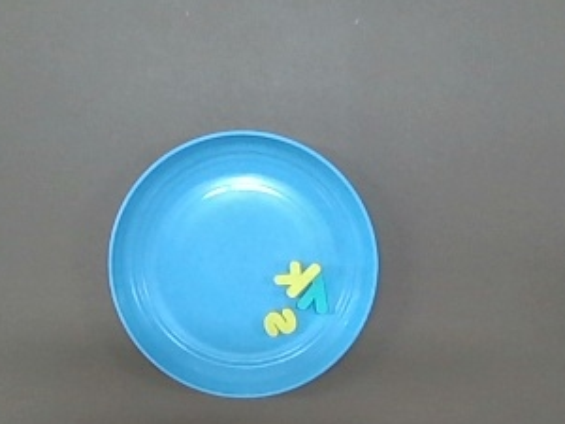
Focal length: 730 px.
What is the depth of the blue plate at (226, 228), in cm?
53.3
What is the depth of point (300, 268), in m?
0.547
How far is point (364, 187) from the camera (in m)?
0.553
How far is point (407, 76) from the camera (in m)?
0.543
